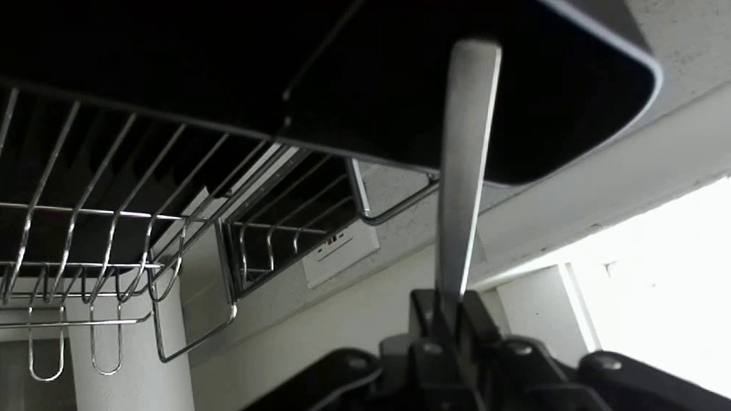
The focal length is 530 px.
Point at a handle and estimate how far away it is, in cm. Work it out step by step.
Pixel: (466, 137)
Edge pixels: (441, 165), (484, 172)
Size in pixels = sqrt((484 - 441)**2 + (172 - 165)**2) = 44 px
True size ~ 1.1 cm
Depth = focal length * true size / size in pixels = 530 * 1.1 / 44 = 13.2 cm
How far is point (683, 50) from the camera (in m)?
0.36
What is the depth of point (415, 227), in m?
0.52
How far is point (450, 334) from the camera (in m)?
0.14
